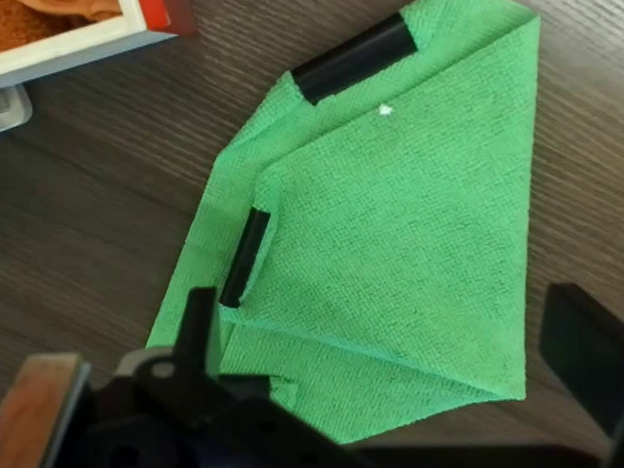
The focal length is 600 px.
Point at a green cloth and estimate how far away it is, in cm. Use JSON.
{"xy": [378, 317], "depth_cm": 30.2}
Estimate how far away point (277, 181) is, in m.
0.28
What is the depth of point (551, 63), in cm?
25.8
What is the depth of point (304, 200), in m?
0.28
